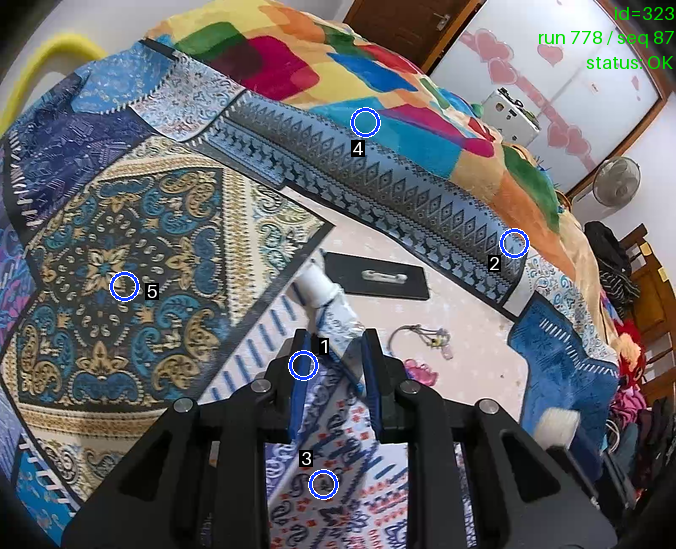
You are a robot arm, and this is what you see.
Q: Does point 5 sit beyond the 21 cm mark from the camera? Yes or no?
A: No
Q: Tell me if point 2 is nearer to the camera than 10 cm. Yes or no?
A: No
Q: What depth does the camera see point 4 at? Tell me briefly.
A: 23.1 cm or so.
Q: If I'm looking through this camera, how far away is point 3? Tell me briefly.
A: Approximately 9.1 cm.
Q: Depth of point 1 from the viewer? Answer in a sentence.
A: I'd estimate 9.7 cm.
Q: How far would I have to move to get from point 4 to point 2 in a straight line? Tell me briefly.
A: 19.7 cm or so.
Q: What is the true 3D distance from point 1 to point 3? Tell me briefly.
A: 6.2 cm or so.
